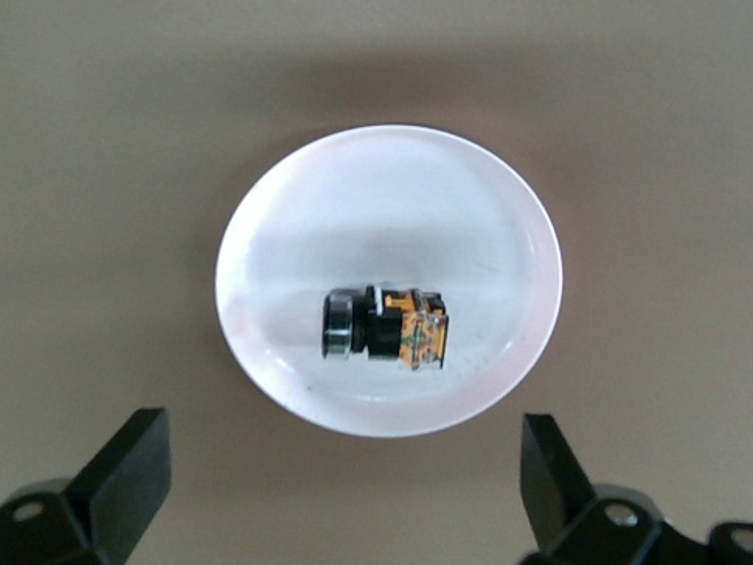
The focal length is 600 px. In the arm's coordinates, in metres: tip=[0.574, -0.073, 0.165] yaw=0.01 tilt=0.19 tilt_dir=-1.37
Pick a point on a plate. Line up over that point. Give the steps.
Plate: pixel (402, 207)
Where the gripper would land: (354, 224)
Error right in the picture ≈ 0.026 m
Error up in the picture ≈ 0.010 m
Picture right, in the arm's axes = (cos(yaw), sin(yaw)) = (cos(0.01), sin(0.01)) = (1.000, 0.010)
Picture up, in the arm's axes = (-sin(yaw), cos(yaw)) = (-0.010, 1.000)
Move = error right * picture right + error up * picture up = 0.026 * (1.000, 0.010) + 0.010 * (-0.010, 1.000) = (0.026, 0.010) m
New position = tip + move = (0.574, -0.073) + (0.026, 0.010) = (0.600, -0.063) m
Length of the move = sqrt(0.026^2 + 0.010^2) = 0.028 m
Lined up before the move (within 0.02 m)? 0.028 >= 0.02, so no
